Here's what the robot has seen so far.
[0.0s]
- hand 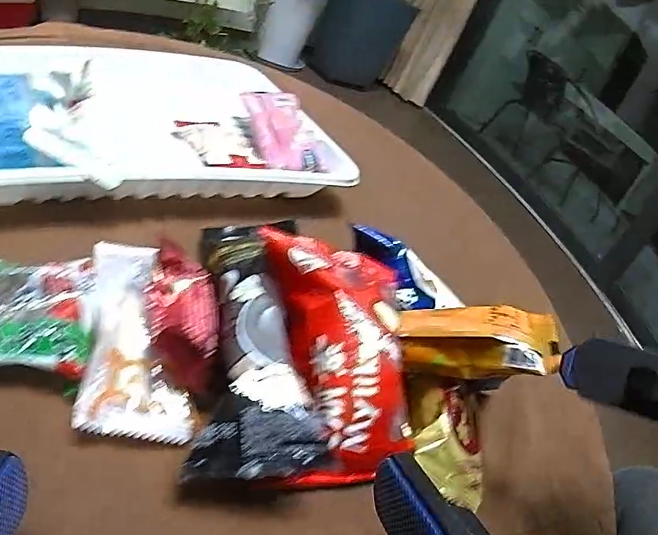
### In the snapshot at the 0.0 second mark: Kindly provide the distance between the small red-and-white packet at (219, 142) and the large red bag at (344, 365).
10.0 inches

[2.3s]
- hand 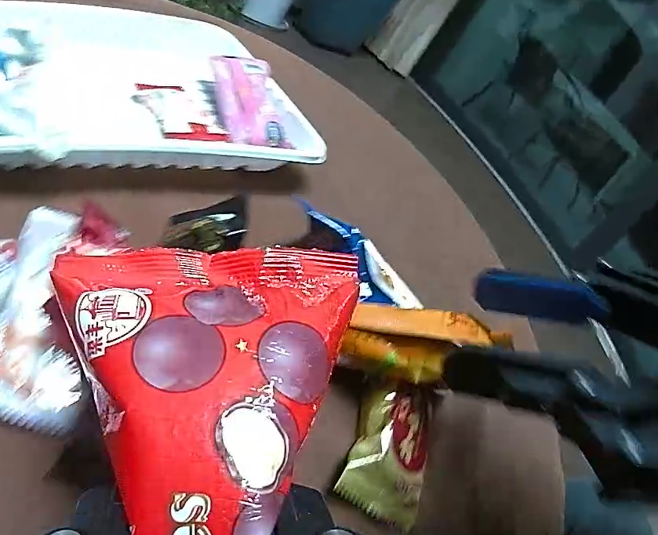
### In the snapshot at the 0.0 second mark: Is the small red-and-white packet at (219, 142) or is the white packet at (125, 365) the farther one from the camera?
the small red-and-white packet

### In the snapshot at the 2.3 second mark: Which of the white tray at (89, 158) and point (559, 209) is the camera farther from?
point (559, 209)

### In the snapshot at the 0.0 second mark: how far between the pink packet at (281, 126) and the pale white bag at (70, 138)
7.7 inches

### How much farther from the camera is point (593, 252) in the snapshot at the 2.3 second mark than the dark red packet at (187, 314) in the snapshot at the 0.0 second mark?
95.2 inches

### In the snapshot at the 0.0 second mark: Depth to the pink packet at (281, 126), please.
16.0 inches

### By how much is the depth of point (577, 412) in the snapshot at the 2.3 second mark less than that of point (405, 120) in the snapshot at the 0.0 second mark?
102.9 inches

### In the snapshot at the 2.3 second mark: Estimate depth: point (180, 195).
11.4 inches

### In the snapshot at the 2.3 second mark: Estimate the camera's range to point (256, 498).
3.2 inches

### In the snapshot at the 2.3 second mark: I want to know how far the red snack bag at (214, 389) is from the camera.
3.8 inches

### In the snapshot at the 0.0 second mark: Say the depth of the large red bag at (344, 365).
7.7 inches

